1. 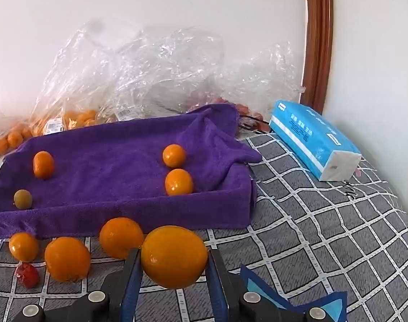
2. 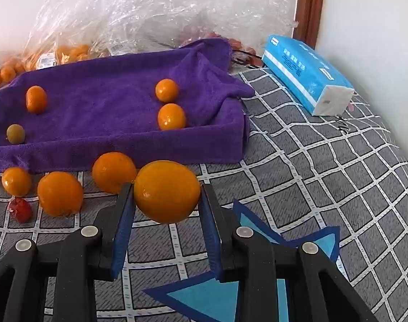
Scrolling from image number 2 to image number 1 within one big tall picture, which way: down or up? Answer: Up.
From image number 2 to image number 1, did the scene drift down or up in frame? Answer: Down.
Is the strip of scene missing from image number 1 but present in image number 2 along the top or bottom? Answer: Bottom.
